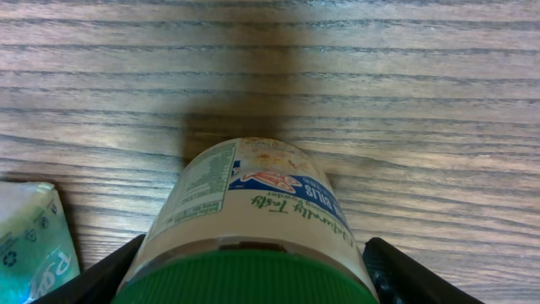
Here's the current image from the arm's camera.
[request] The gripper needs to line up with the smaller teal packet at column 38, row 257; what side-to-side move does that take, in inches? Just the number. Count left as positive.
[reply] 3.3
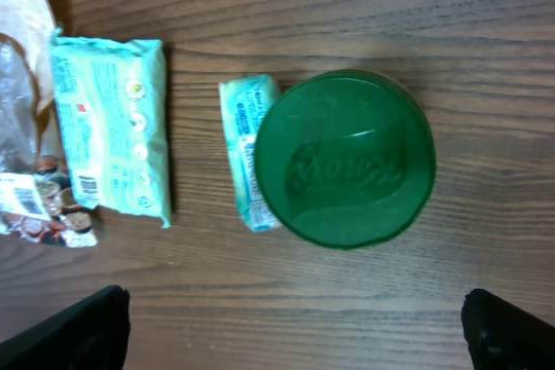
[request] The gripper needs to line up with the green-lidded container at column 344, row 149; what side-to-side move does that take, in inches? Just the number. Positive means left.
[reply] -0.6
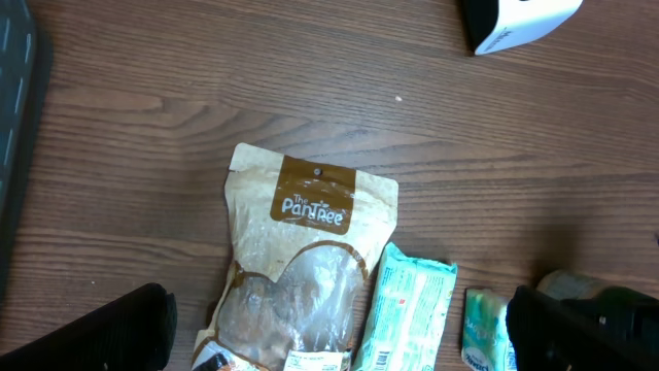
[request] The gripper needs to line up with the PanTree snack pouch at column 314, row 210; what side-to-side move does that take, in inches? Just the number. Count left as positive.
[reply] 0.5
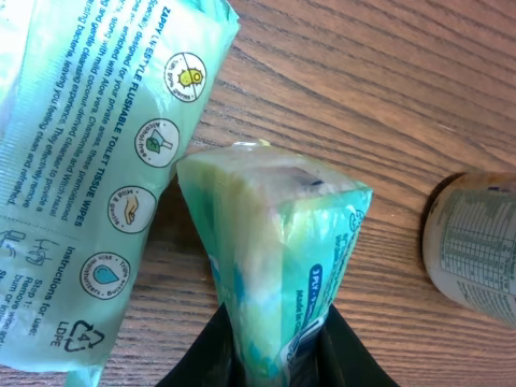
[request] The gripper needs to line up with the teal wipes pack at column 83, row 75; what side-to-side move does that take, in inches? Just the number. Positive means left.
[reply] 2.0
